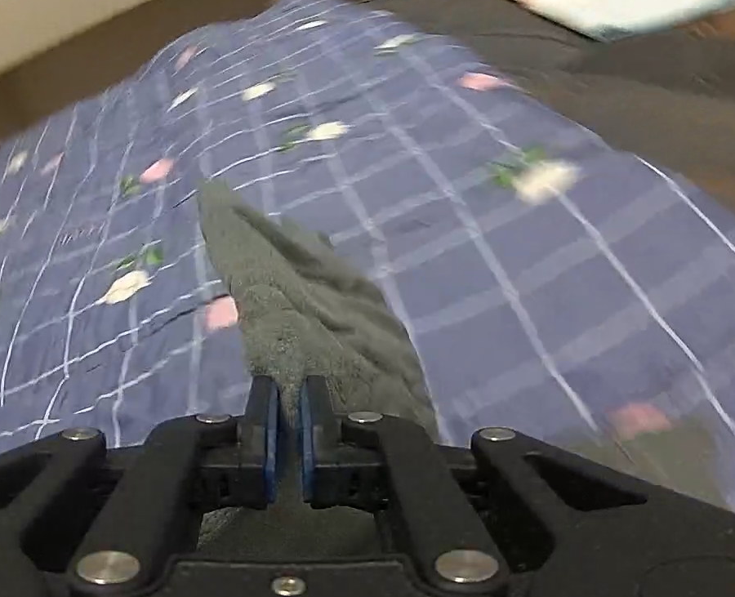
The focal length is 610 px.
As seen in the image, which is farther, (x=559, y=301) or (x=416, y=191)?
(x=416, y=191)

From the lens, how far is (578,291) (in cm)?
33.5

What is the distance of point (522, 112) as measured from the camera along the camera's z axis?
0.505 meters

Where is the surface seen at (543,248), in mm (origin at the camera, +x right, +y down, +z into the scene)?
(111, -30, 372)

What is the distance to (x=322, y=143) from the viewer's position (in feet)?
1.923

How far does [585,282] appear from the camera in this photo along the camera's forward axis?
0.338 m

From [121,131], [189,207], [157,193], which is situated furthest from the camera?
[121,131]

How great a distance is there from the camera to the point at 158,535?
0.208 feet

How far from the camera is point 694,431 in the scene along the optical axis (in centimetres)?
24.5

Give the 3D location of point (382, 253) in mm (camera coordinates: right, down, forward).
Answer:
(10, -30, 417)

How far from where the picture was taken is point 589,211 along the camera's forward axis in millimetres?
382

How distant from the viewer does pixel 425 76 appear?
629mm

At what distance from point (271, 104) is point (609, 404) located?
589mm

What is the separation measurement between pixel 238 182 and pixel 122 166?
0.279 meters

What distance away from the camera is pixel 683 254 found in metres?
0.323

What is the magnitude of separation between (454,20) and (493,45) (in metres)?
0.168

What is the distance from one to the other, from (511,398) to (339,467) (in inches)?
8.26

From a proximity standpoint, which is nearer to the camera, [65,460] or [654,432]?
[65,460]

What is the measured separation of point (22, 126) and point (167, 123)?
1.294 m

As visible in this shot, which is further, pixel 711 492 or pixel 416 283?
pixel 416 283

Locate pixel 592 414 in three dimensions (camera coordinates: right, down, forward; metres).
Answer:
(0.107, 0.055, 0.271)

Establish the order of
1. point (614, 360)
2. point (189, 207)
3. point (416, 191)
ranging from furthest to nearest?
point (189, 207) → point (416, 191) → point (614, 360)

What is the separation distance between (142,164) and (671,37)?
703mm
